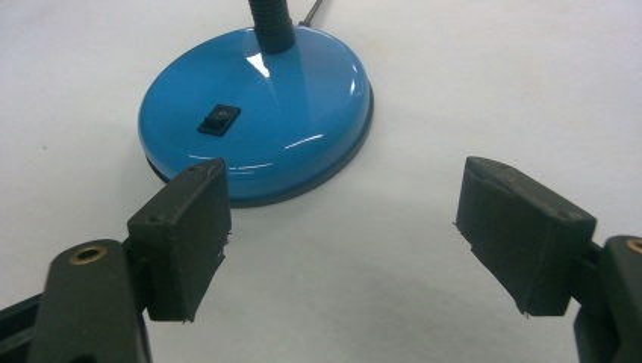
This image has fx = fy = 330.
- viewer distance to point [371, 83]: 22.2 cm
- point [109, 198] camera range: 18.5 cm
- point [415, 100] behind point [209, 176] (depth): 12.1 cm
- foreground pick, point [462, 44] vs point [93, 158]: point [93, 158]
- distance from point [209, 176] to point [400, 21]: 23.7 cm
